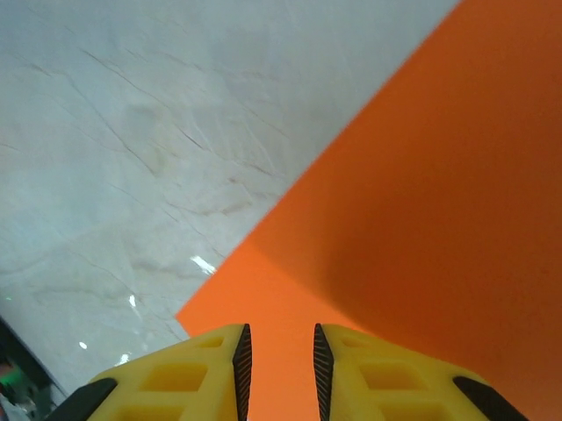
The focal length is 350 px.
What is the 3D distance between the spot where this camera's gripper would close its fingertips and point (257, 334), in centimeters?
3.6

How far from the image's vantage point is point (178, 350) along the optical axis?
0.245ft

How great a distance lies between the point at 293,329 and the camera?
0.116 meters

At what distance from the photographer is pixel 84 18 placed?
12.4cm

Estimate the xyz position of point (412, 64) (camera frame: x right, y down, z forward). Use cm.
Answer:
(2.9, -3.2, 7.4)

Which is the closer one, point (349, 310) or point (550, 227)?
point (550, 227)

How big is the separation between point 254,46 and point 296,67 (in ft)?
0.047

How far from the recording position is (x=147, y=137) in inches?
4.95

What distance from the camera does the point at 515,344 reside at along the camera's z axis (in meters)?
0.080

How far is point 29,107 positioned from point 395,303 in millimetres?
182

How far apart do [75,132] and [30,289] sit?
0.146 m

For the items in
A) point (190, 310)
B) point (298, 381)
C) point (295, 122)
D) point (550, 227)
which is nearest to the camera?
point (550, 227)

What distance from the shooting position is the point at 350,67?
8.1 cm

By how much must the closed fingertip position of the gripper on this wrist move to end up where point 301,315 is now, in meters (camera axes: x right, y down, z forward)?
(0.007, -0.001, 0.019)

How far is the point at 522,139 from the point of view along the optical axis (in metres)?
0.068

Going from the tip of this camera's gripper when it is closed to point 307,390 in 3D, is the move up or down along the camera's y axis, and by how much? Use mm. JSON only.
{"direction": "down", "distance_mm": 28}

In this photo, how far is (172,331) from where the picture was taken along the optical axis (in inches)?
6.11

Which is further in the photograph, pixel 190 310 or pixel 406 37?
pixel 190 310

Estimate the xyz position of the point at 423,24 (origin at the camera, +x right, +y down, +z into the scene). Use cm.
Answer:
(3.0, -3.9, 7.1)

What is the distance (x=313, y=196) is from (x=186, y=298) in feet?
0.254

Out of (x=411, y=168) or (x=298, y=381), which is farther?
(x=298, y=381)

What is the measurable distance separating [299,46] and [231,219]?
2.26 inches

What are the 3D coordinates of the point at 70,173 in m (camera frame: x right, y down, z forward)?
(-0.097, -0.018, 0.161)

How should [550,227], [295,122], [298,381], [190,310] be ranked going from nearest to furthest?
1. [550,227]
2. [295,122]
3. [298,381]
4. [190,310]

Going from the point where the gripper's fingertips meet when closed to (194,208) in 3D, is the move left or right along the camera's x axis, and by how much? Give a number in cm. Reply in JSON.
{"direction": "left", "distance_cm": 3.1}

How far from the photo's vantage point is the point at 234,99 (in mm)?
101

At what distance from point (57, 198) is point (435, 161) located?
17.8 cm
